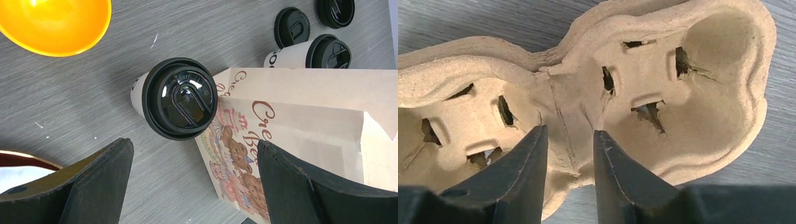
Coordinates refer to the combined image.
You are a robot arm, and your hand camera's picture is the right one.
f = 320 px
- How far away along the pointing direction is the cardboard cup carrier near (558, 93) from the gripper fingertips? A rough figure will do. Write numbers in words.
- nine millimetres
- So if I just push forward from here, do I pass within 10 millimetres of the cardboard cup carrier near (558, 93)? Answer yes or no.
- no
